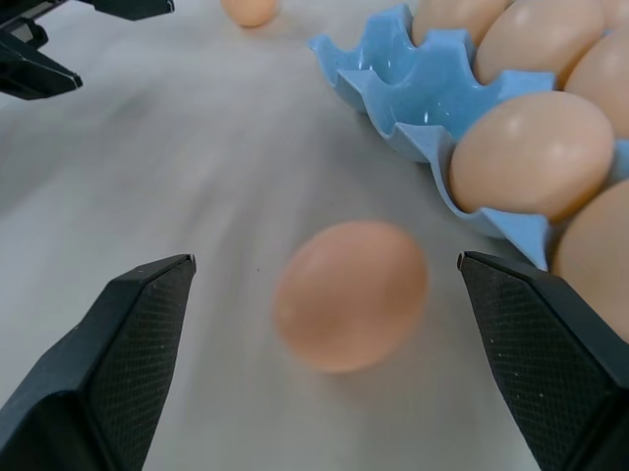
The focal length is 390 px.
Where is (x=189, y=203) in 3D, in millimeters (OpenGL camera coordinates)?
(-57, 14, -189)

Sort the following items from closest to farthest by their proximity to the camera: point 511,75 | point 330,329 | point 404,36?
point 330,329 → point 511,75 → point 404,36

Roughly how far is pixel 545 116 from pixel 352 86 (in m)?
0.081

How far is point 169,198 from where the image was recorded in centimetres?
19.2

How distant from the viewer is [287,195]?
0.600 feet

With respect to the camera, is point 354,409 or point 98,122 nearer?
point 354,409

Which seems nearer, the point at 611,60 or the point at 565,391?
the point at 565,391

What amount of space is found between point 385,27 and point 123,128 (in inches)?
6.33

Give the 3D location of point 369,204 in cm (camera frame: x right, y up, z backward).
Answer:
(2.7, 1.3, -17.3)

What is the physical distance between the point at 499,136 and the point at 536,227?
0.101 feet

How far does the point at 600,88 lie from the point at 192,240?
0.541ft

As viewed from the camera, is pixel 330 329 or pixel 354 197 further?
pixel 354 197

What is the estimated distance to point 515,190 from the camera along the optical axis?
11.7 cm

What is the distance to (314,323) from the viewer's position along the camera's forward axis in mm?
110

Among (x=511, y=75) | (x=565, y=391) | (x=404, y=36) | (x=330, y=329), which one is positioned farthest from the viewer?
(x=404, y=36)

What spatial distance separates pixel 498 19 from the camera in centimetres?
16.3

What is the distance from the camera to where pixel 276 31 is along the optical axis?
0.284m

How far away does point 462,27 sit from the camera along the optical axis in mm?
181

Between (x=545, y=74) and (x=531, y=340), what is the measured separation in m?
0.114

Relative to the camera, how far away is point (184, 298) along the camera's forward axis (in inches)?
3.77

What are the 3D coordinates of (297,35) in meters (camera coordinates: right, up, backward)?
(-0.007, 0.140, -0.276)

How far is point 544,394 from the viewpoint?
0.067 metres
